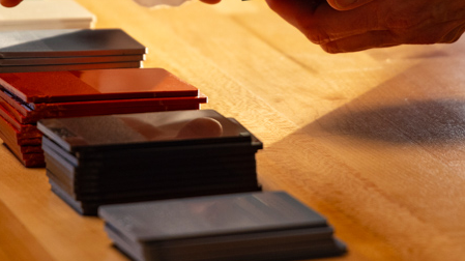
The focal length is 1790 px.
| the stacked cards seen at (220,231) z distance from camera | 68.5 centimeters |
